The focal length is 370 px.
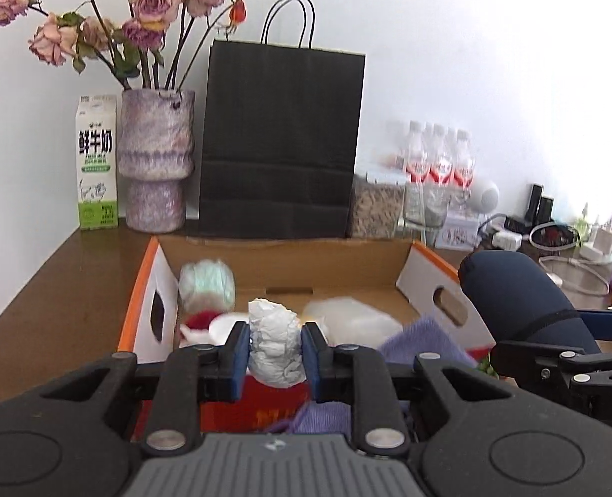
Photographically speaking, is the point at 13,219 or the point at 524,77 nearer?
the point at 13,219

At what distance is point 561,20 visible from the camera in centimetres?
68.5

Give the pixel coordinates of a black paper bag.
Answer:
[280,144]

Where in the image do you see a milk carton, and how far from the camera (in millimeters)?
[96,162], 542 millimeters

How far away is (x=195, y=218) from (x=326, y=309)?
0.409 meters

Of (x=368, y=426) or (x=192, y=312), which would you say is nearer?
(x=368, y=426)

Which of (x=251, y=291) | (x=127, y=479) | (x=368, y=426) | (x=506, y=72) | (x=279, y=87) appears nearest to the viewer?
(x=127, y=479)

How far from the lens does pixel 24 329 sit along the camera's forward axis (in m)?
0.305

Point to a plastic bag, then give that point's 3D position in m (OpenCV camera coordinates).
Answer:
(350,317), at (0.040, 0.061, 0.326)

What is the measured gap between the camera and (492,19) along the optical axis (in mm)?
662

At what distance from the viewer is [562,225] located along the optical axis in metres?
0.829

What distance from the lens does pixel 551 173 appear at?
33.28 inches

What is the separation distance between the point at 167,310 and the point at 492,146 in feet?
2.565

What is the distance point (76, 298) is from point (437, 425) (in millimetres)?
427

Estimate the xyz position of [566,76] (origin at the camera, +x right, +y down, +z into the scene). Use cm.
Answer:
(71.6, -45.2, 74.8)

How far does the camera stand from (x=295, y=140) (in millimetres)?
588

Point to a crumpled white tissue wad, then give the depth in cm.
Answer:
(275, 342), 13.8 cm

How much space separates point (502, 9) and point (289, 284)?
2.625 feet

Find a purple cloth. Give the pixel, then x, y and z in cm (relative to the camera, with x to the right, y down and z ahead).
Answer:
(425,345), at (7.5, 6.0, 21.9)

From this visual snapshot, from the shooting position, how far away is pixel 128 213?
59.3 cm

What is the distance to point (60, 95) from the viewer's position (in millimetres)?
560

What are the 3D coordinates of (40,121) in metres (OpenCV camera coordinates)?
(-0.518, -0.250, 0.568)
